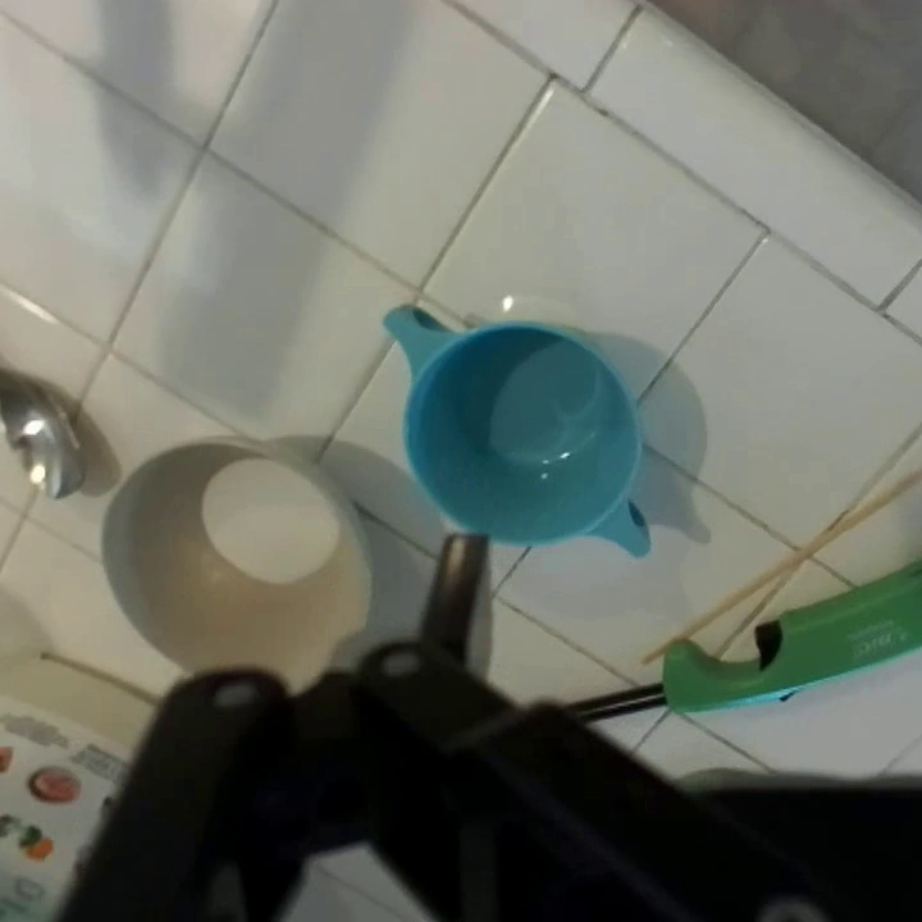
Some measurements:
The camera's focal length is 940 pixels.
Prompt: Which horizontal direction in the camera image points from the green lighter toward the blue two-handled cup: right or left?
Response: left

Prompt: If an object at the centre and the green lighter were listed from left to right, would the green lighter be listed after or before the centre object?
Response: after

